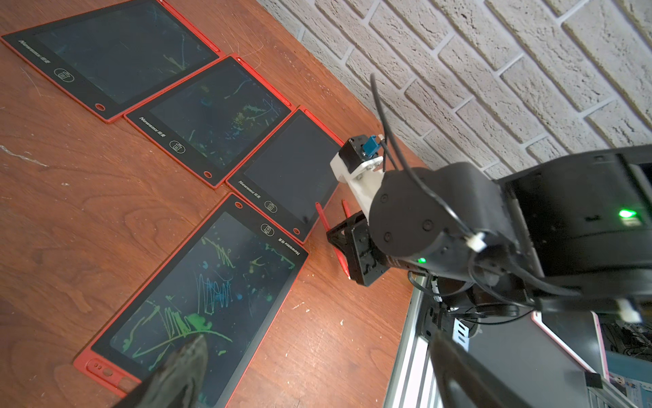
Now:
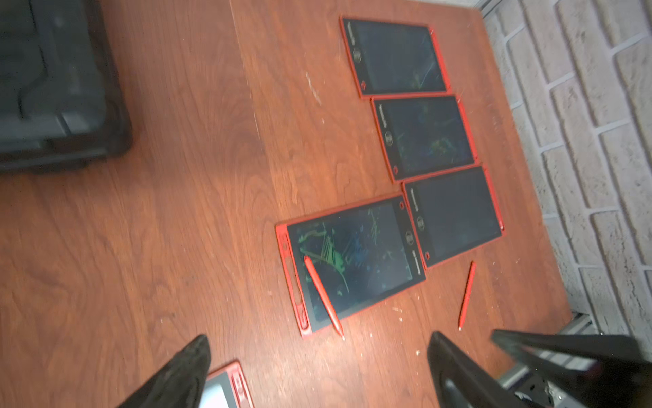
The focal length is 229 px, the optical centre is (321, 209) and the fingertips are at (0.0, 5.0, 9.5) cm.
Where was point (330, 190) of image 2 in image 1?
[134, 255]
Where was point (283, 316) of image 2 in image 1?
out of view
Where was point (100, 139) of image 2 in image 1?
out of view
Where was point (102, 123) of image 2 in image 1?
out of view
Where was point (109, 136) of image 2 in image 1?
out of view
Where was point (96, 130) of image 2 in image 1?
out of view
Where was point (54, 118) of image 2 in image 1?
out of view
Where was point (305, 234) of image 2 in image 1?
[129, 334]
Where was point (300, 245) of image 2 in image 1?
[131, 352]
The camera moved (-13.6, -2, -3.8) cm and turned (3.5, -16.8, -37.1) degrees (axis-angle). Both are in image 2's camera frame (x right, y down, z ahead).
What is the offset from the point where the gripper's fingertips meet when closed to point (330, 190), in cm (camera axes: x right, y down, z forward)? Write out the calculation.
Match in image 1: (134, 255)
Lens distortion: small
Without the rotation = (134, 255) rotated by (-3.5, 16.8, 37.1) degrees = (227, 176)
Disparity in x = 227 - 330 = -103 px
Pixels from centre = 227 - 321 = -94 px
Depth = (focal length * move right - pixels from centre * move ahead) / disparity = (229 * (-13.6) - (-94) * (-3.8)) / (-103) = (-3114.4 - 357.2) / (-103) = -3471.6 / (-103) = 33.7 cm
Right of the camera ≈ 1.3 cm
Down from the camera ≈ -2.6 cm
Offset = (right, down, depth) - fingertips = (1.3, -2.6, 33.7) - (0.0, 5.0, 9.5) = (1.3, -7.6, 24.2) cm
If I closed now, would that point be between the fingertips? no
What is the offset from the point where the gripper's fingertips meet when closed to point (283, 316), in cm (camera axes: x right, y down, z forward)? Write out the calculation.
Match in image 1: out of view, so can't triangulate
Estimated depth ≈ 29.7 cm
Right of the camera ≈ -5.0 cm
Down from the camera ≈ 12.9 cm
Offset = (right, down, depth) - fingertips = (-5.0, 12.9, 29.7) - (0.0, 5.0, 9.5) = (-5.0, 7.9, 20.2) cm
If I closed now, would that point be between the fingertips? no
